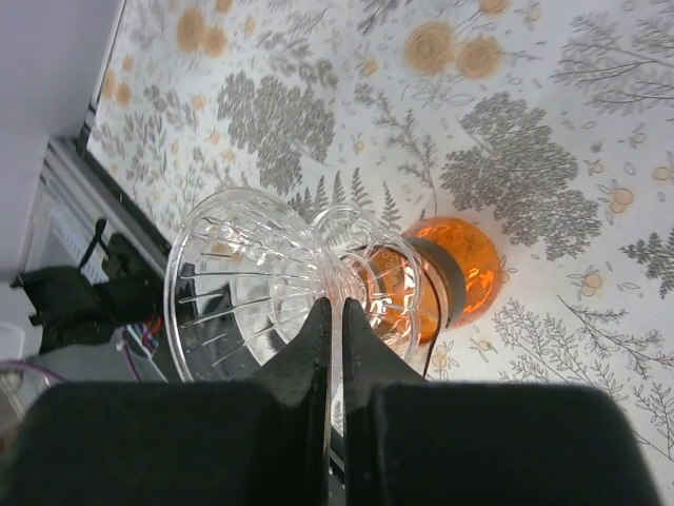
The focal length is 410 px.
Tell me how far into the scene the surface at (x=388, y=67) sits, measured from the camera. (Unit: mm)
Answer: It's roughly 342mm from the lens.
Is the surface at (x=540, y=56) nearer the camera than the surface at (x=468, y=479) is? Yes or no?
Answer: No.
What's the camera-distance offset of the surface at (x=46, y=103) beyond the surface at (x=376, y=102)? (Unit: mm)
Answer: My estimate is 243mm.
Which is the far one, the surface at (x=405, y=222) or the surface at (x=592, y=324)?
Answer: The surface at (x=405, y=222) is deeper.
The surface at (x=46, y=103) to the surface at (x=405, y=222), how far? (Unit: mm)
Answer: About 575mm.
